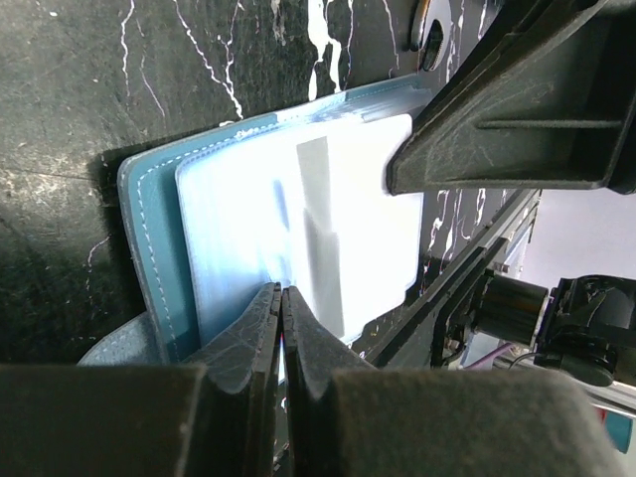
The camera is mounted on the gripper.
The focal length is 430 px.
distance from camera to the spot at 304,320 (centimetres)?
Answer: From where the picture was taken, the spot at 304,320 is about 10.6 cm away.
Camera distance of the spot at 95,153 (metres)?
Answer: Along the camera's viewing axis, the spot at 95,153 is 0.090 m out.
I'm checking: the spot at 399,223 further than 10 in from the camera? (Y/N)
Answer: N.
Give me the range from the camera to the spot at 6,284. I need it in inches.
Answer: The camera sees the spot at 6,284 at a depth of 3.2 in.
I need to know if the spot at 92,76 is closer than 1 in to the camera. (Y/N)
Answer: N.
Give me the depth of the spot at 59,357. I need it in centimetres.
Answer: Seen from the camera, the spot at 59,357 lies at a depth of 9.4 cm.
